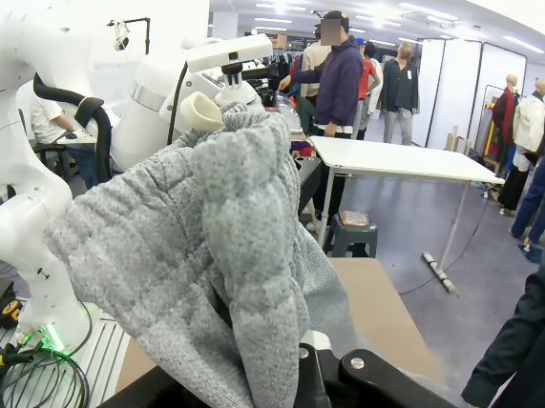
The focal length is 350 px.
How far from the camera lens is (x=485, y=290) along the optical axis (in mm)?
2084

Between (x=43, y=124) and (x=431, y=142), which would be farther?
(x=431, y=142)

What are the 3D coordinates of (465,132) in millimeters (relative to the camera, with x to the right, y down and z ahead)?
(2668, -1007, 4234)

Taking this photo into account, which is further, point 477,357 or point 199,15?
point 199,15

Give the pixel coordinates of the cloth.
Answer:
(212, 264)

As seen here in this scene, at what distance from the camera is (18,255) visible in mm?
537

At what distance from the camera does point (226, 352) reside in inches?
3.38

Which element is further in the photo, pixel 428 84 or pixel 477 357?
pixel 428 84

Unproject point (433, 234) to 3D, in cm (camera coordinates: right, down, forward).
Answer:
(140.5, 26.3, 279.1)

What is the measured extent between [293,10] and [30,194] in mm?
5453

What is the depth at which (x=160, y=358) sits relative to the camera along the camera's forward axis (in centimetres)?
7.6

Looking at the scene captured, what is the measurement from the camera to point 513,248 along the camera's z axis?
103.03 inches

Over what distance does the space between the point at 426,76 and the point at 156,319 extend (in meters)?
5.918

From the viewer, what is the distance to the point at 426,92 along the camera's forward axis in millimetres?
5030

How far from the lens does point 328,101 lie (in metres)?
2.250

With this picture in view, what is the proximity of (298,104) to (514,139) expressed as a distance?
237.1cm

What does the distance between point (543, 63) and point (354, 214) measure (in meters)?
4.198

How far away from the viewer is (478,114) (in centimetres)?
401.2
